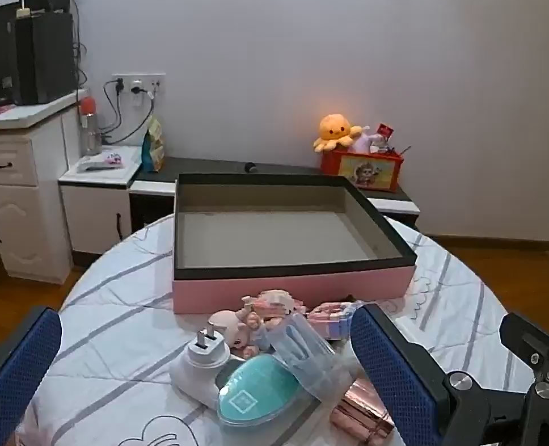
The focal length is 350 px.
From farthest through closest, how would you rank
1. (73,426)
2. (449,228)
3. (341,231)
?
1. (449,228)
2. (341,231)
3. (73,426)

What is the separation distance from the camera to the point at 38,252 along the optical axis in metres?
1.164

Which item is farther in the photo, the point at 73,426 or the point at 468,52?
the point at 468,52

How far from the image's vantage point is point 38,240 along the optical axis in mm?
1138

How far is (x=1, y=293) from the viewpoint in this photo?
1.124 meters

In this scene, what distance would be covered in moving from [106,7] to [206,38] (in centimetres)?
47.4

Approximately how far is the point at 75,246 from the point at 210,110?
850mm

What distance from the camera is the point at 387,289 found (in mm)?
404

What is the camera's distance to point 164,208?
4.231 ft

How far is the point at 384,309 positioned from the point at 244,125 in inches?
50.07

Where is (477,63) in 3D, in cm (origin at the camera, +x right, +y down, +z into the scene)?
(108.3, -76.9, 143.4)

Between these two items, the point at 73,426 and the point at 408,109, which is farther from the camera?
the point at 408,109

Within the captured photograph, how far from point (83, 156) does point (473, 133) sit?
1.946m

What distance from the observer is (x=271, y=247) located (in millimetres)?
471

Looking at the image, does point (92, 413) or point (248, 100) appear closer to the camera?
point (92, 413)

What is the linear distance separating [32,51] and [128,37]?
1.464 feet

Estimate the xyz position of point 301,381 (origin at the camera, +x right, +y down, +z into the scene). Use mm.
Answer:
(24, 116, 240)

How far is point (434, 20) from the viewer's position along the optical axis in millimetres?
1330

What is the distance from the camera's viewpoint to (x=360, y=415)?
238 millimetres

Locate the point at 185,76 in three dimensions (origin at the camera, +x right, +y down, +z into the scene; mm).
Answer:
(-366, -636, 1384)

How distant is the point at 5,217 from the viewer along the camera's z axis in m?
1.060

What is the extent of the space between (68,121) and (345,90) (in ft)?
3.952

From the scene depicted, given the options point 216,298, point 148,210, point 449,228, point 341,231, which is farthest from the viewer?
point 449,228
